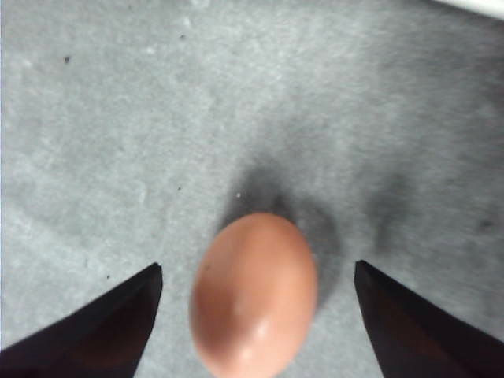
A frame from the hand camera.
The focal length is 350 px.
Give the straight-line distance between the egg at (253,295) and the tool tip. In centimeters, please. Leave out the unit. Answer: 1.4
